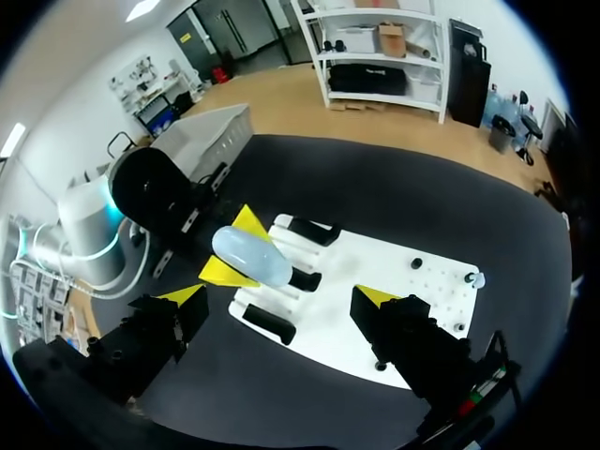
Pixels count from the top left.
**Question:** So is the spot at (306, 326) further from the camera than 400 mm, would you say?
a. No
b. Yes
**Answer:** a.

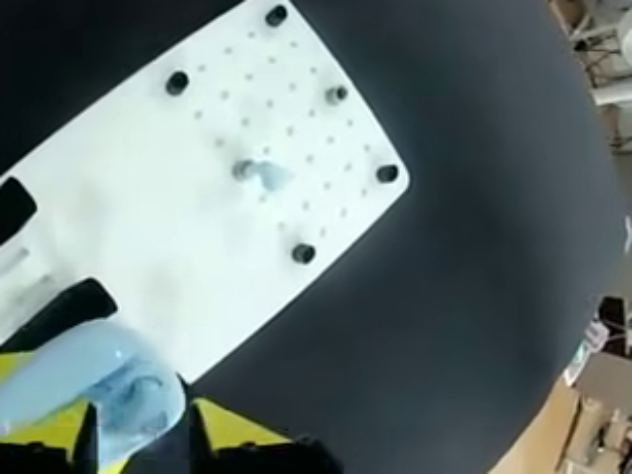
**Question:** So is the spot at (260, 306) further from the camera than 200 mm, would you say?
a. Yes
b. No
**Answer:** a.

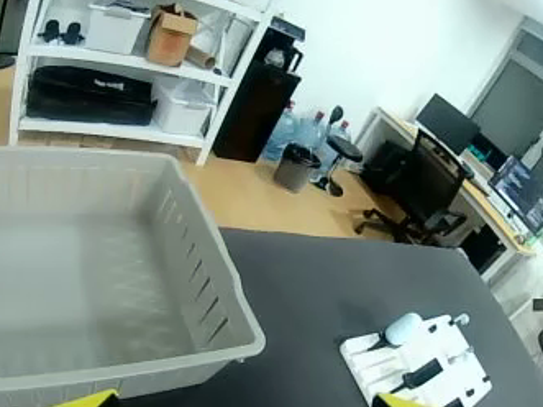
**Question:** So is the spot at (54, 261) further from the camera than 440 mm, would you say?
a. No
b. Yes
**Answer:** a.

